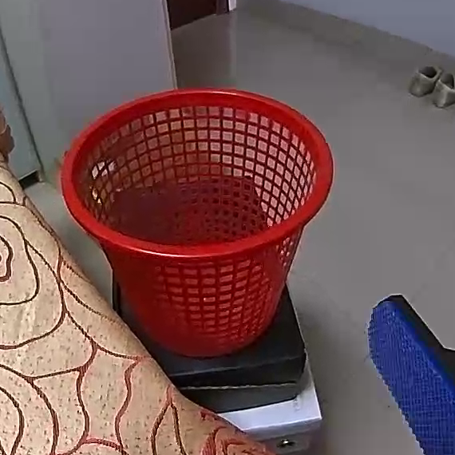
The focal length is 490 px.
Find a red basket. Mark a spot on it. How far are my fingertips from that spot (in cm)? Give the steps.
Where the fingertips would meet: pixel (172, 304), depth ≈ 12.9 cm
Red basket: pixel (196, 190), depth ≈ 50.1 cm
Forward = object depth - fingertip depth = 50.1 - 12.9 = 37.2 cm
Right of the fingertips ≈ 2.8 cm
Down from the fingertips ≈ -1.5 cm
Total distance = √(forward² + right² + down²) = √(37.2² + 2.8² + (-1.5)²) = 37.3 cm
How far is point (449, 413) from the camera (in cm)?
6.8
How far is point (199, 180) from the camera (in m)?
0.495
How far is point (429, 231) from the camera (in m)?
1.123
